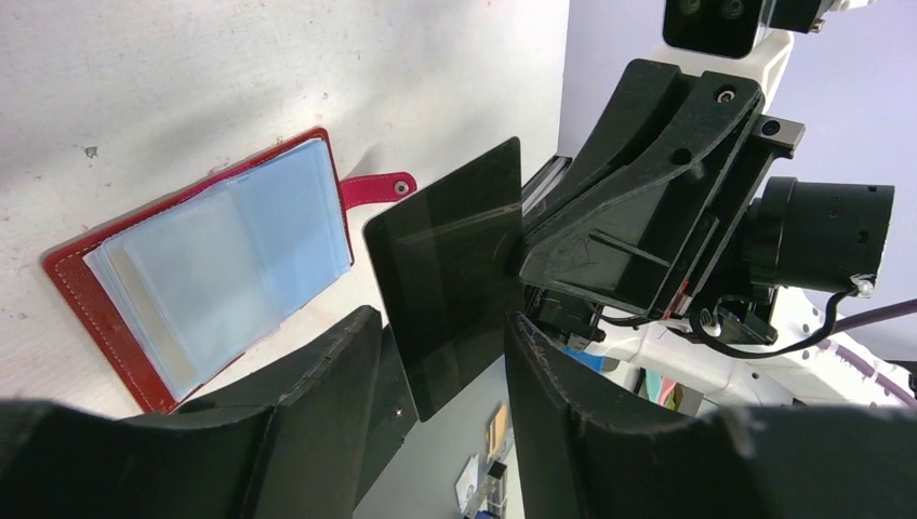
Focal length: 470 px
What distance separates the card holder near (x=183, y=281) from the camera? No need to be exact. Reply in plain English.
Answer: The distance between the lens and the card holder near (x=183, y=281) is 233 millimeters.
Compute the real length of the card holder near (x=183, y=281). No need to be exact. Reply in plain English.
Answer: The longest side of the card holder near (x=183, y=281) is approximately 154 millimeters.
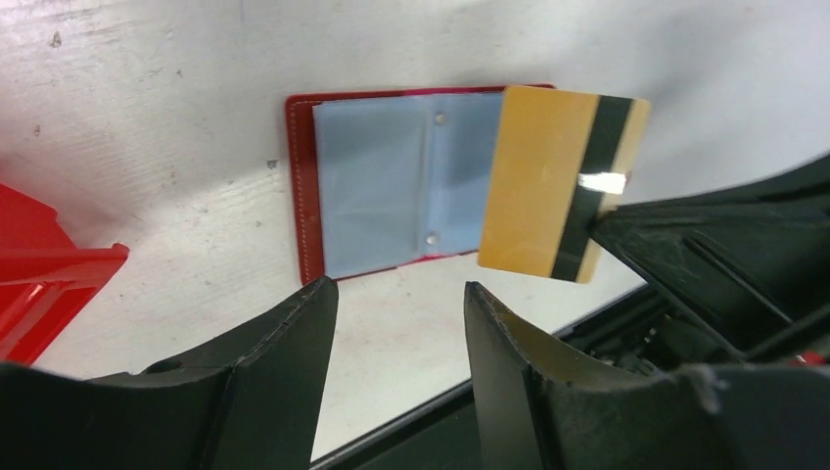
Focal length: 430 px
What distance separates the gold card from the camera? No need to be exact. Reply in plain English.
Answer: The distance between the lens and the gold card is 171 millimeters.
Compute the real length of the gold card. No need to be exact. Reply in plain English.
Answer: The longest side of the gold card is approximately 82 millimeters.
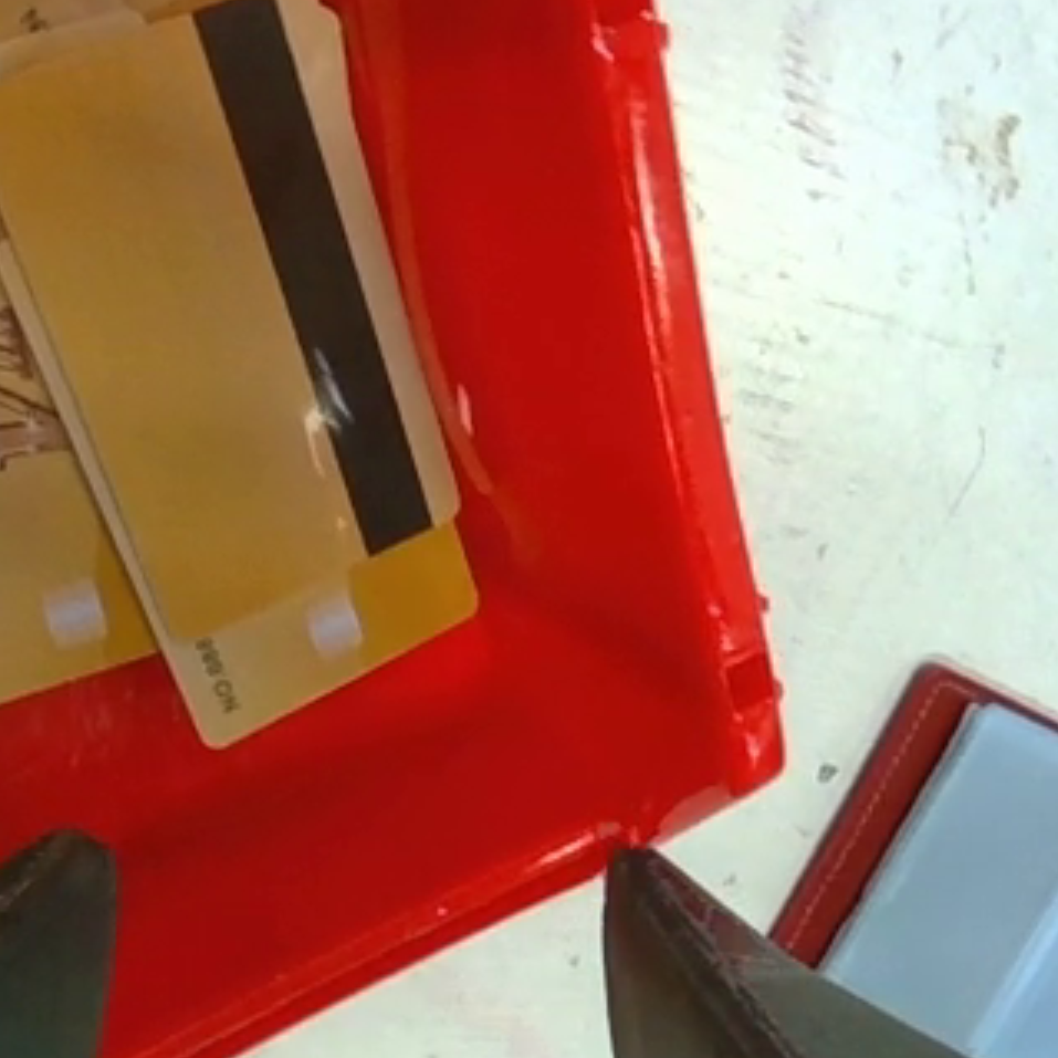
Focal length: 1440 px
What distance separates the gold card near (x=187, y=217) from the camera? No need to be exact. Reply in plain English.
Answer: The distance between the lens and the gold card near (x=187, y=217) is 205 millimeters.
